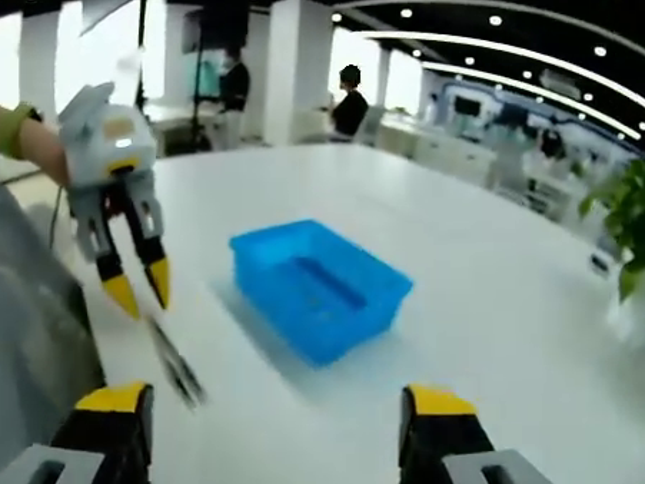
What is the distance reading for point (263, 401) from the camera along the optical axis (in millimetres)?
212

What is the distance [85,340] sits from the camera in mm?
233

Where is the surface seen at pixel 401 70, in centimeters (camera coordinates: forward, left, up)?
(503.4, -163.2, 324.2)

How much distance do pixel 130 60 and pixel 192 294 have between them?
34.72 inches

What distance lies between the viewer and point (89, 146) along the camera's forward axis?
166 millimetres

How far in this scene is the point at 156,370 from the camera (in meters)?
0.212

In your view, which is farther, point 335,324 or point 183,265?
point 183,265

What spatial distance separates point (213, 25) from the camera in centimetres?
150.2

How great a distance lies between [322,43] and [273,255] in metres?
4.051

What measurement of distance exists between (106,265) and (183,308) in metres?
0.096

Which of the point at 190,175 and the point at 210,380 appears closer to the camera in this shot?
the point at 210,380

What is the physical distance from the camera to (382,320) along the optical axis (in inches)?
11.04

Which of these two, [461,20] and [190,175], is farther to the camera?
[461,20]

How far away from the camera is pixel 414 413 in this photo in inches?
4.35

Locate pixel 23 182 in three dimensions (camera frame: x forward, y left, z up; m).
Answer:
(2.274, 3.596, 0.747)

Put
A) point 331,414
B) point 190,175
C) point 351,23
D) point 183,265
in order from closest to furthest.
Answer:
point 331,414, point 183,265, point 190,175, point 351,23

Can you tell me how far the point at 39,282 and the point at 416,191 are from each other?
82.9 centimetres

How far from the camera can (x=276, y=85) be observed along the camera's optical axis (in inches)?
141.56

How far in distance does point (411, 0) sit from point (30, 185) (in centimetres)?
518.3

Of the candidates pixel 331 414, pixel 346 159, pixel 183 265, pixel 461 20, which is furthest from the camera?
pixel 461 20

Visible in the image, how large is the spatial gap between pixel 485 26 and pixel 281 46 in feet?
9.910

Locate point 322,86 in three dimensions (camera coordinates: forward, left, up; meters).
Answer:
(3.742, -0.062, 2.105)

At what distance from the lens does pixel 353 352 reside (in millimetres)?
274
